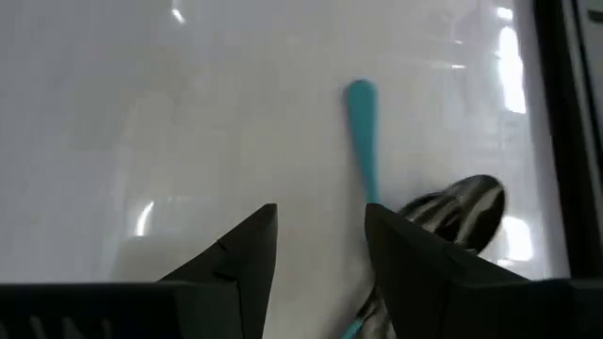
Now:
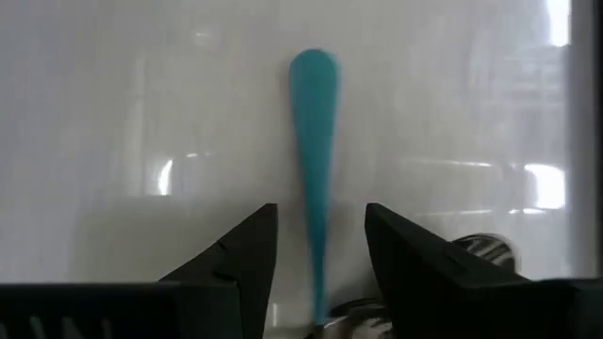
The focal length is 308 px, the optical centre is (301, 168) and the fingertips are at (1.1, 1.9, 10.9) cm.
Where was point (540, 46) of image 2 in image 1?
[498, 109]
